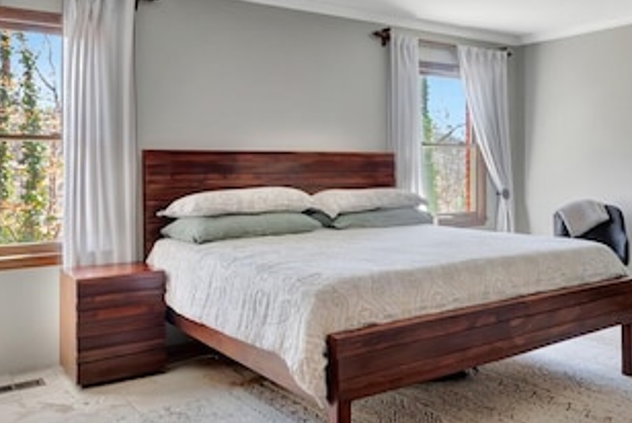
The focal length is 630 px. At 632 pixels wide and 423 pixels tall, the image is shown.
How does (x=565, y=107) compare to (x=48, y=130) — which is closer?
(x=48, y=130)

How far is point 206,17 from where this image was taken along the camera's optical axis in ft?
14.4

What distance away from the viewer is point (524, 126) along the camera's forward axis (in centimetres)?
609

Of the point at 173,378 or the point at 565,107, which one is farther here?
the point at 565,107

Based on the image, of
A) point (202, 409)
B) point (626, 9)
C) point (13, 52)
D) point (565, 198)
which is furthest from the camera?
point (565, 198)

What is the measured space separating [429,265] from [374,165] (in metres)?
2.40

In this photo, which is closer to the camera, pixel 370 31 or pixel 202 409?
pixel 202 409

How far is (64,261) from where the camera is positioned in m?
3.97

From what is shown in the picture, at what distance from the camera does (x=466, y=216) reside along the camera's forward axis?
592cm

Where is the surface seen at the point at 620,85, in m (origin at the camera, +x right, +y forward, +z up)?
(2.65, 5.16, 1.09)

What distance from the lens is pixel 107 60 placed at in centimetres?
399

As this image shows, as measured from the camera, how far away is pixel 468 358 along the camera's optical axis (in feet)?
9.20

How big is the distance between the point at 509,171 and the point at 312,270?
12.4 feet

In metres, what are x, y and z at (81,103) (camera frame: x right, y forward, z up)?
(-1.39, 3.93, 0.66)

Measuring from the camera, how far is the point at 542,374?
11.7ft

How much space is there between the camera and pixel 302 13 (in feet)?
15.8

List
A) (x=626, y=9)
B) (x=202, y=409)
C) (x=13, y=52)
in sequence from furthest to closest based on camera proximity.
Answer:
(x=626, y=9) > (x=13, y=52) > (x=202, y=409)

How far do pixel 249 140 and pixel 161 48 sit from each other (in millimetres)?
867

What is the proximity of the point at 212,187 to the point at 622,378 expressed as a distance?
2.84 metres

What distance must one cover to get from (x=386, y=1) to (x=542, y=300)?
2.72m

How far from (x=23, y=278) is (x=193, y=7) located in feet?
6.62

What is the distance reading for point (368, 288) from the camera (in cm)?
257

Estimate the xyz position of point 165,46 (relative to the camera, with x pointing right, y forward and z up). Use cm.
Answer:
(-98, 425, 110)
